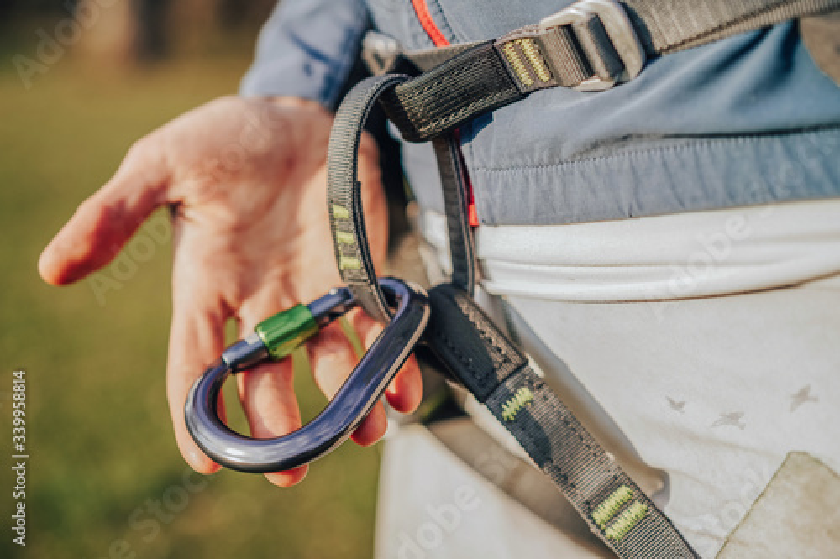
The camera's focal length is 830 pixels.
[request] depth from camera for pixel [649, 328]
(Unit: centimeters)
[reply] Around 30.1 centimeters.
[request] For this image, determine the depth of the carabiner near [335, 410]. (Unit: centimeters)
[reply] Approximately 30.9 centimeters.
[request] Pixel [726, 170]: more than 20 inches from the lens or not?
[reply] no
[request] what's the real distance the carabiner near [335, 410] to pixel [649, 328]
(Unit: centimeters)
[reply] I'd say 11.9 centimeters.
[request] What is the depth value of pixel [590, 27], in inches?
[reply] Approximately 11.0 inches.
